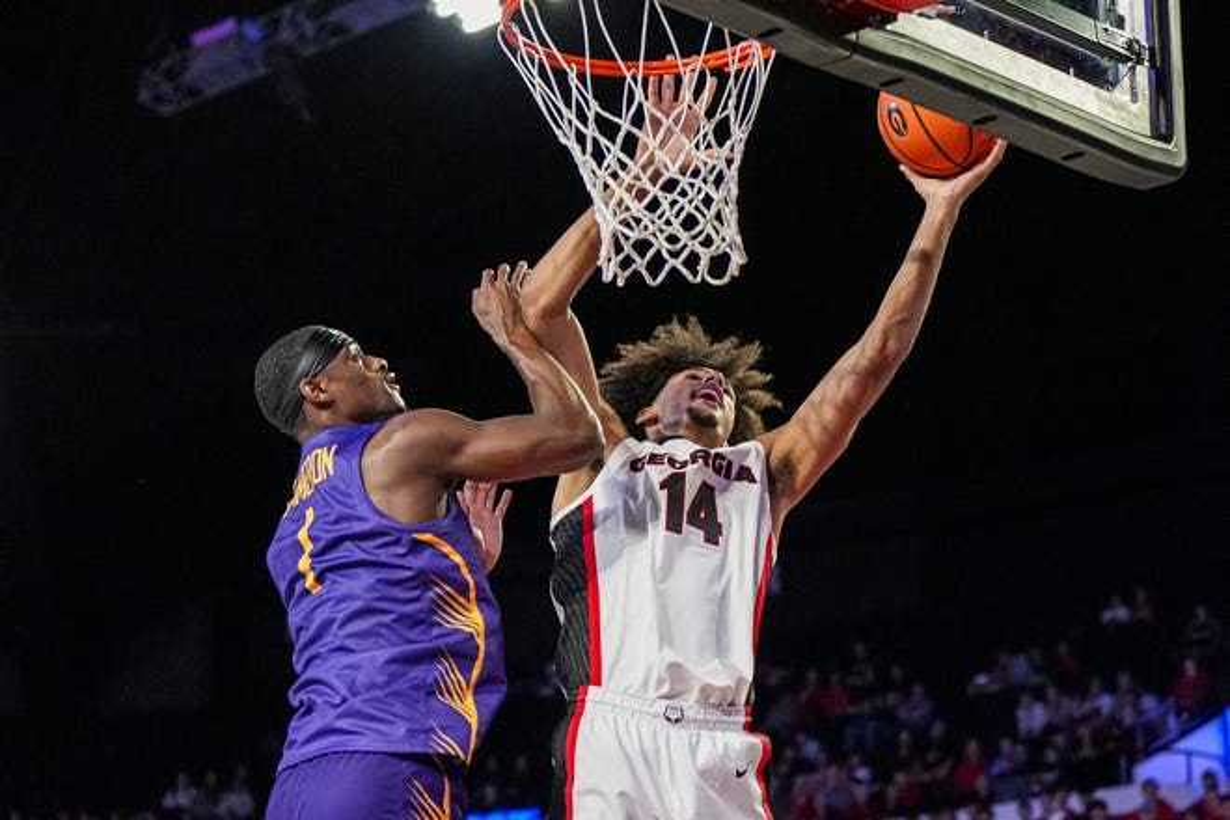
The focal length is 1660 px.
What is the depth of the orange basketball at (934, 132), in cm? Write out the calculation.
Edges: (876, 104), (992, 150)
Actual size: about 33.4 cm
Size in pixels = sqrt((992 - 876)^2 + (150 - 104)^2) = 125 px
Depth = focal length * actual size / size in pixels = 1660 * 33.4 / 125 = 443.6 cm
